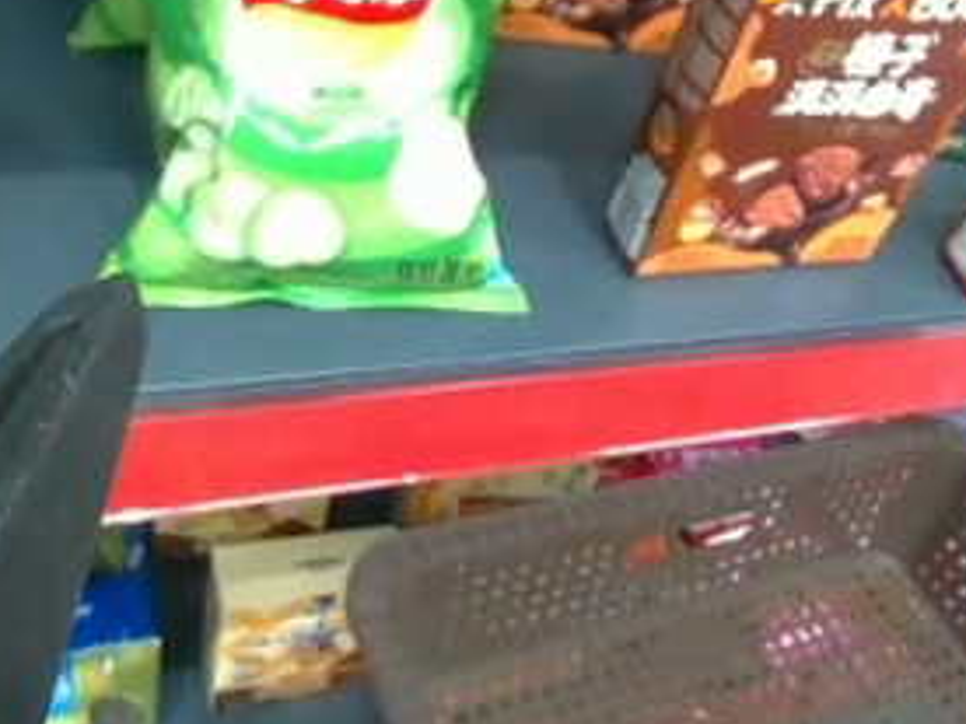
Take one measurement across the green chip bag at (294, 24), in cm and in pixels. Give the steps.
True span: about 13.2 cm
Endpoints: (146, 18), (488, 34)
Span in the image = sqrt((488 - 146)^2 + (34 - 18)^2) = 342 px
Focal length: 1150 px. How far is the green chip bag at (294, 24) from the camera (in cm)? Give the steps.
Distance = focal length * true span / span in the image = 1150 * 13.2 / 342 = 44.4 cm
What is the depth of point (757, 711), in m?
0.565
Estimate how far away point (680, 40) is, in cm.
46.5
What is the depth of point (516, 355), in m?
0.475
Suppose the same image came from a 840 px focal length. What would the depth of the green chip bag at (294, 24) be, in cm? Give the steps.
Distance = focal length * true span / span in the image = 840 * 13.2 / 342 = 32.4 cm
